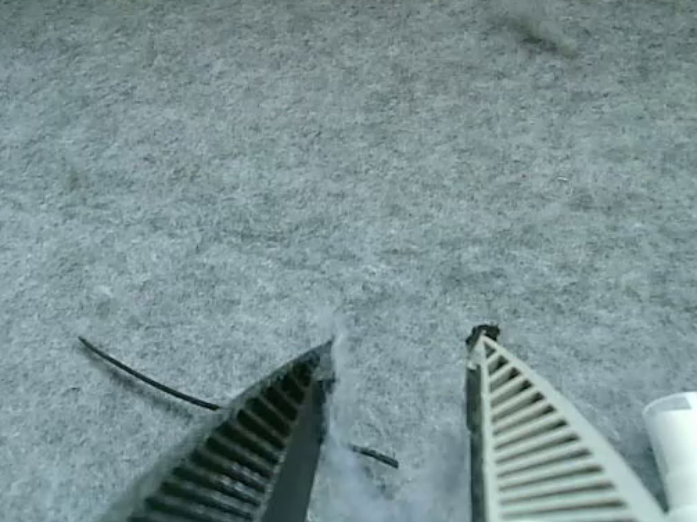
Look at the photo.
The point at (93, 28) has a depth from the camera of 29.5 centimetres.
Measured from the camera, the point at (277, 381) is 12.1 centimetres away.
In this image, the depth of the point at (410, 9) is roughly 25.9 centimetres.
The point at (351, 338) and the point at (319, 18) differ in depth, and the closer of them is the point at (351, 338).
The point at (294, 438) sits 10.8 centimetres from the camera.
Relative to the camera, the point at (423, 362) sits at a depth of 17.4 centimetres.
